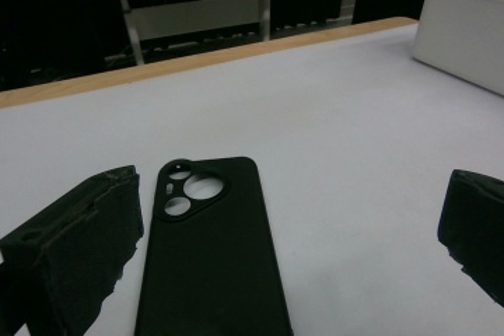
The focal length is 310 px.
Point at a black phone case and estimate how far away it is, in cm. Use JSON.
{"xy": [210, 294], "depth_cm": 16.3}
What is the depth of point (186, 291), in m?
0.164
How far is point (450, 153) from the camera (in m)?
0.272
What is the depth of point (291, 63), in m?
0.417
